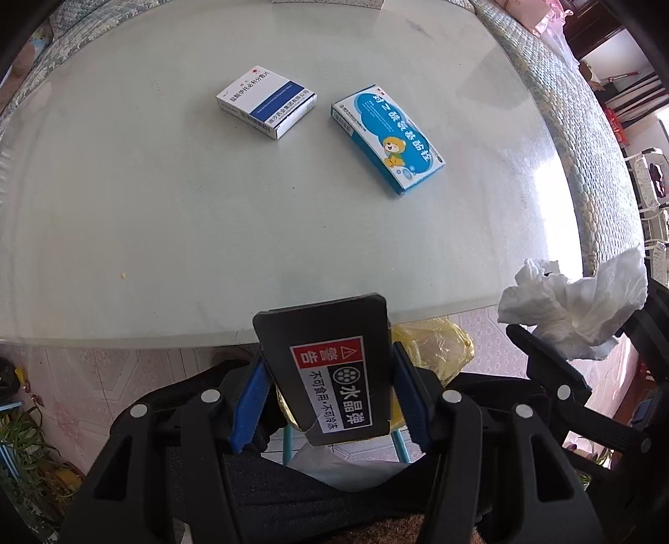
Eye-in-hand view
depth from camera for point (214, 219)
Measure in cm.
19.4 centimetres
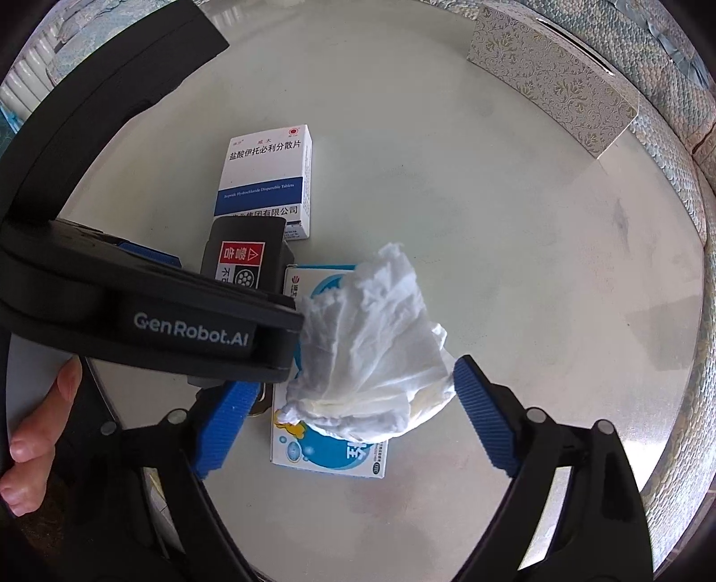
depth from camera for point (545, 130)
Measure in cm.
19.5 centimetres
